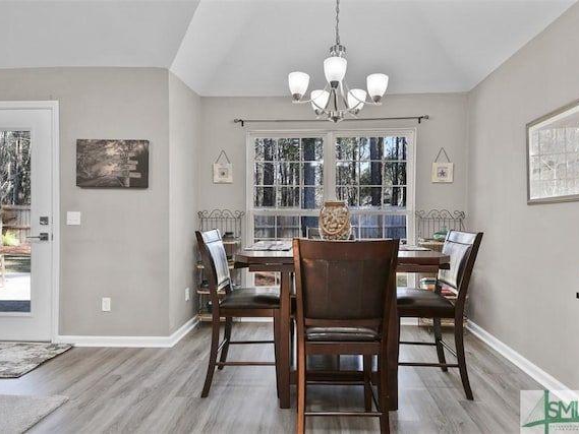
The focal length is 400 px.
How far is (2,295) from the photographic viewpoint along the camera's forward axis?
360 centimetres

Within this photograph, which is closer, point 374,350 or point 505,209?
point 374,350

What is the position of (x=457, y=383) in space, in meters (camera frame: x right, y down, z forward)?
(1.11, 1.10, 2.64)

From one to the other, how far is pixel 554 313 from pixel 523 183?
97cm

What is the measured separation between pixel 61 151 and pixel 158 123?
0.87m

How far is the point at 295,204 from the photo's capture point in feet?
14.4

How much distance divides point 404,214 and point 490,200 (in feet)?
3.01

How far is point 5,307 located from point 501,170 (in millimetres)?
4430

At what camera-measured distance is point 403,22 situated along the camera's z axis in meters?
3.65

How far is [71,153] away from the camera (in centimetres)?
352

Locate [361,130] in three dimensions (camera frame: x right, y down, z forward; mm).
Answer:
(768, -919, 4264)

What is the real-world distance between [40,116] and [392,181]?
3386 mm

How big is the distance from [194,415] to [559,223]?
2.49 m

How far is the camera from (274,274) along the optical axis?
14.5 ft

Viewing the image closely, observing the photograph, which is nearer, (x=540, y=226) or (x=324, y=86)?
(x=540, y=226)

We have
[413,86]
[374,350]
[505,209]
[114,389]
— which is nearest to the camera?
[374,350]

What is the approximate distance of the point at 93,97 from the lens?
11.6 feet

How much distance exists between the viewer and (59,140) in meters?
3.53

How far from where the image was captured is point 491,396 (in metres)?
2.42

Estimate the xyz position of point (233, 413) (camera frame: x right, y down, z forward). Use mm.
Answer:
(-311, 1094, 2254)

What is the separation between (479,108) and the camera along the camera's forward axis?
3.83 m

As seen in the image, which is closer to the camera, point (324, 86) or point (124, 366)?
point (124, 366)

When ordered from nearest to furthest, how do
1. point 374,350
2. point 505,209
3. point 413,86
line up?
point 374,350, point 505,209, point 413,86
